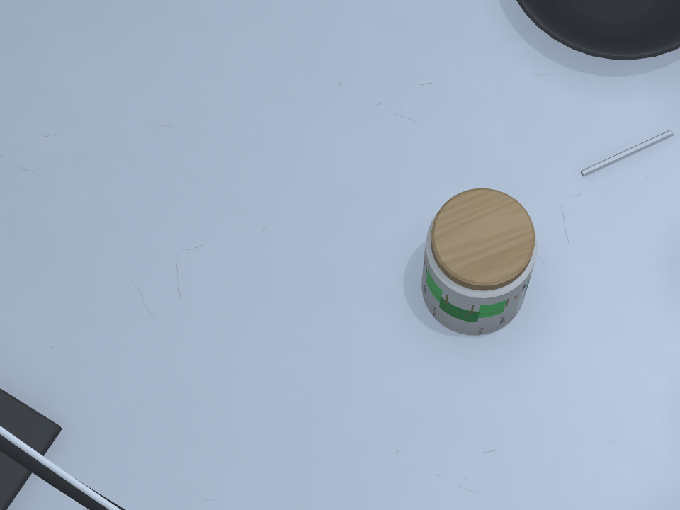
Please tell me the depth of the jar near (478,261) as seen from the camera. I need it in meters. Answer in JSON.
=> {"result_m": 1.20}
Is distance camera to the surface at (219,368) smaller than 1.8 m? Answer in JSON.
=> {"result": true}
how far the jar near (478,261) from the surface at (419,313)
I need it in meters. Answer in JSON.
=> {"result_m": 0.12}
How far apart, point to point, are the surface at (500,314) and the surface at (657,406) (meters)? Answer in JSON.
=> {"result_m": 0.14}
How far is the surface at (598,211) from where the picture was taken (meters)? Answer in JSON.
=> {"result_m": 1.33}
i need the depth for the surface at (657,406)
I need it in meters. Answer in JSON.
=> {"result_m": 1.28}
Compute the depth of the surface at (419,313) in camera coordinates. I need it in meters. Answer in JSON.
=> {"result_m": 1.31}
